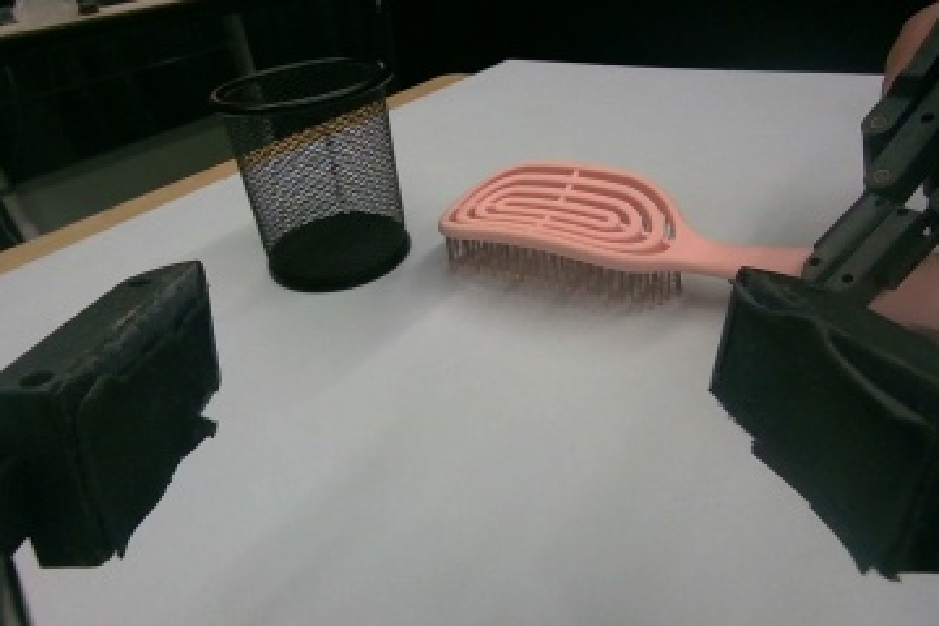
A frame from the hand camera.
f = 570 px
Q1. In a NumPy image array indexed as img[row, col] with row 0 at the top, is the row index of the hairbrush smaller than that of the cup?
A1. no

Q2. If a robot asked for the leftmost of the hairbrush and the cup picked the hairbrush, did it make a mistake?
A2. yes

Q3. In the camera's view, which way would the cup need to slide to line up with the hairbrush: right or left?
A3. right

